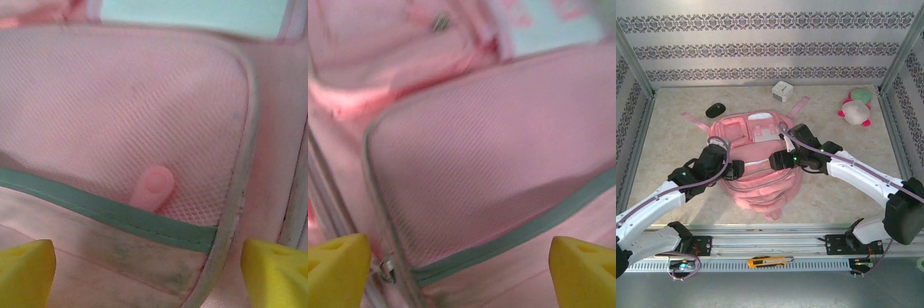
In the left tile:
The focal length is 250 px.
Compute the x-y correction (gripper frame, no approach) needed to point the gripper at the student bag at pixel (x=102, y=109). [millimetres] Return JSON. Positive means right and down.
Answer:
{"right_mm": -23, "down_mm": -38}
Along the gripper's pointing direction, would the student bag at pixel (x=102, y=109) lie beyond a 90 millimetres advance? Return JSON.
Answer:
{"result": false}
